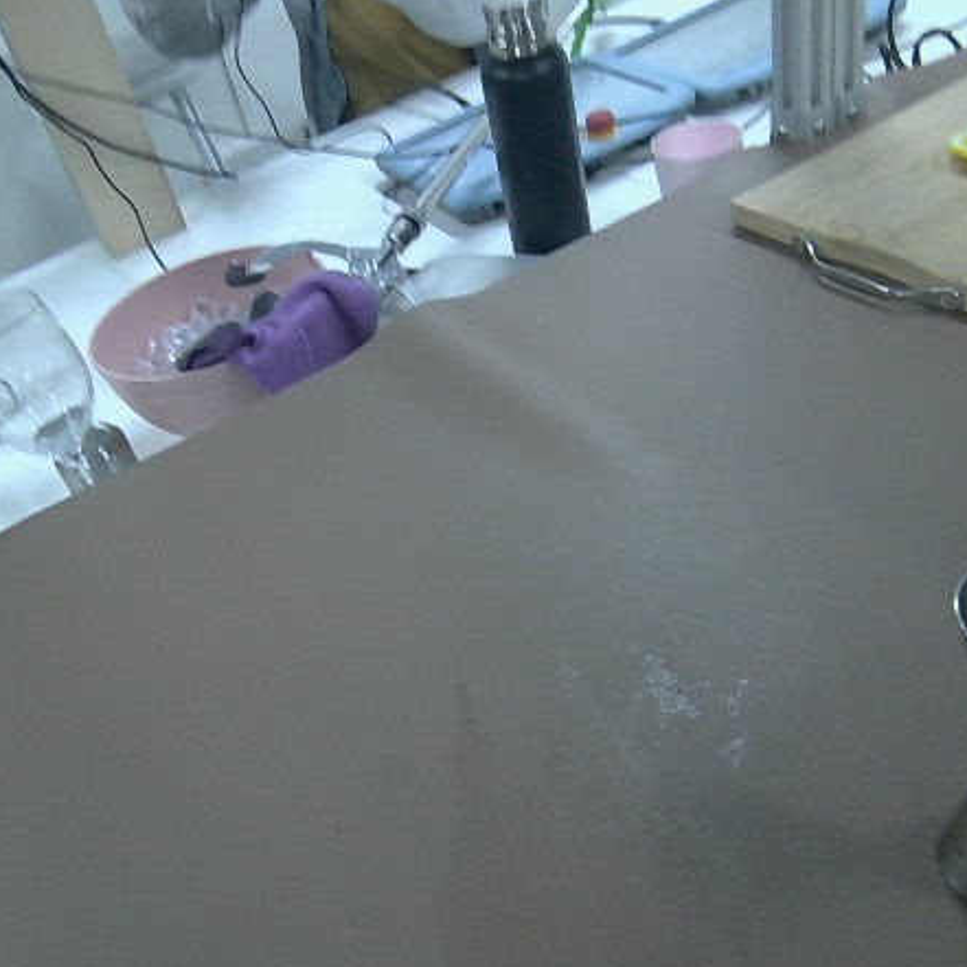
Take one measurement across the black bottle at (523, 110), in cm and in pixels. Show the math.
True size: about 6.9 cm
Opposite edges: (487, 117), (573, 101)
Size in the image = sqrt((573 - 487)^2 + (117 - 101)^2) = 87 px
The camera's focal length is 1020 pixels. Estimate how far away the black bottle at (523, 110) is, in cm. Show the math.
Distance = focal length * true size / size in the image = 1020 * 6.9 / 87 = 80.9 cm
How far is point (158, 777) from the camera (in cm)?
44.1
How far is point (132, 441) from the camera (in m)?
0.85
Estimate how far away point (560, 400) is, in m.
0.58
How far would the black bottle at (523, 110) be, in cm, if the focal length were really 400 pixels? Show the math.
Distance = focal length * true size / size in the image = 400 * 6.9 / 87 = 31.7 cm
